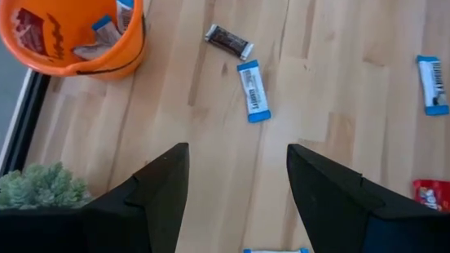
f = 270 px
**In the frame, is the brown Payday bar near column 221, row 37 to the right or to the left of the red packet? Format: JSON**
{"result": "left"}

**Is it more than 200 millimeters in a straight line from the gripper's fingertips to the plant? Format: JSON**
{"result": true}

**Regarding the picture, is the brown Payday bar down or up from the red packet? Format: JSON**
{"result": "up"}

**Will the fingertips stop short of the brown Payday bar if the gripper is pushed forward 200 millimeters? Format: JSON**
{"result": true}

